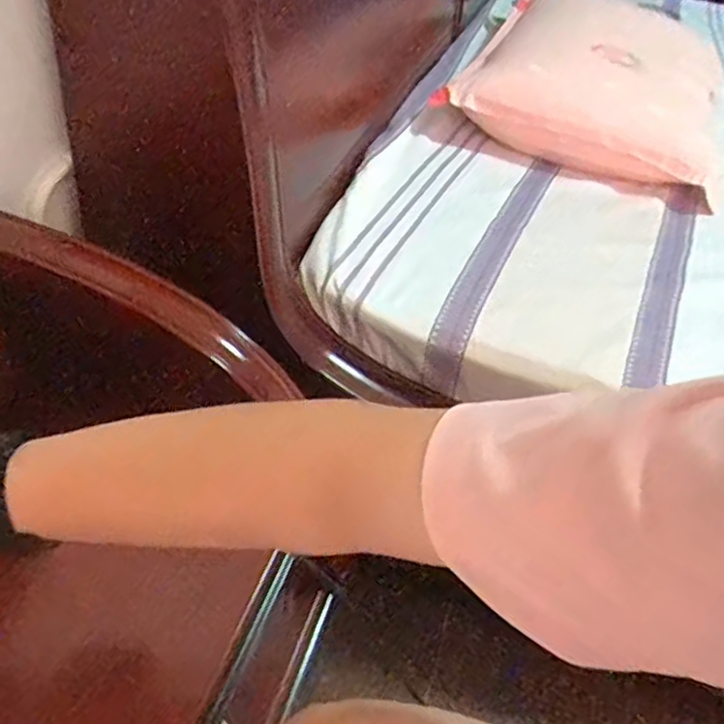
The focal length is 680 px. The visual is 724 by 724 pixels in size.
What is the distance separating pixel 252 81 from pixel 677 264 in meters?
0.573

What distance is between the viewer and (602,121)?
1.147 m

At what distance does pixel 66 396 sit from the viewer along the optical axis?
1.908 ft

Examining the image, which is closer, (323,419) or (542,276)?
(323,419)

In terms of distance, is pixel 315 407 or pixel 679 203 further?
pixel 679 203

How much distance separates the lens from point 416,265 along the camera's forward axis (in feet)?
3.067

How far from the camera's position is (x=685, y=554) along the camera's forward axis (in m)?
0.227

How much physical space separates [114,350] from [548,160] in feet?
2.468

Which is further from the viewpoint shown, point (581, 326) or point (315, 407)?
point (581, 326)

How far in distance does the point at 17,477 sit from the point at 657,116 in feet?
3.448

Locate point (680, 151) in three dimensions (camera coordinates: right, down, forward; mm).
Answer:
(502, -333, 1106)

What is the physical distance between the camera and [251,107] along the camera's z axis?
62.4 cm

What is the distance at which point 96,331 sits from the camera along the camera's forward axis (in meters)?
0.573

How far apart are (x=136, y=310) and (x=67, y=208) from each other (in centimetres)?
20.8

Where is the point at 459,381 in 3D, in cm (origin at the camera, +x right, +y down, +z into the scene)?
(10.9, 2.2, 77.7)

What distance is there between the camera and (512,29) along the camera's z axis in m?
1.196

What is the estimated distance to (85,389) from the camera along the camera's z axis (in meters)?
0.584

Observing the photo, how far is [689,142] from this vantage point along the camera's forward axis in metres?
1.088

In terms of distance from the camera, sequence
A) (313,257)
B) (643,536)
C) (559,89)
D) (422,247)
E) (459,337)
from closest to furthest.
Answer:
1. (643,536)
2. (459,337)
3. (313,257)
4. (422,247)
5. (559,89)

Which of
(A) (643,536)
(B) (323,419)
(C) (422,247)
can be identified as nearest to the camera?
(A) (643,536)

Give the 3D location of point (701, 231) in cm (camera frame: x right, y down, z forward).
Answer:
(45.1, -17.4, 93.6)

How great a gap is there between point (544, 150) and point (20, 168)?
736 mm

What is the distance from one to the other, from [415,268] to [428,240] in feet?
0.143
